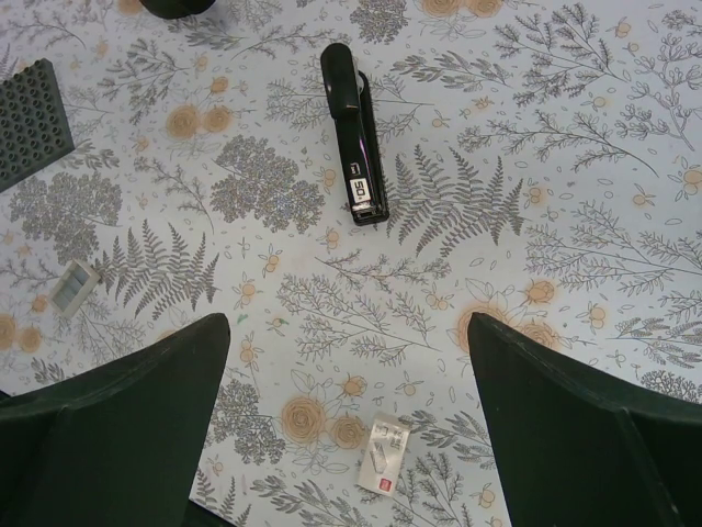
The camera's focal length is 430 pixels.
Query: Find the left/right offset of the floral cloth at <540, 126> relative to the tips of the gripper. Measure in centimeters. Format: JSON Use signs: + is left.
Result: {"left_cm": -16.2}
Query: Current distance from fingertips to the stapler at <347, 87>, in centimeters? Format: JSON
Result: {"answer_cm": 26.5}
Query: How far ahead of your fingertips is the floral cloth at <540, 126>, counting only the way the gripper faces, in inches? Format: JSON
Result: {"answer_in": 9.8}
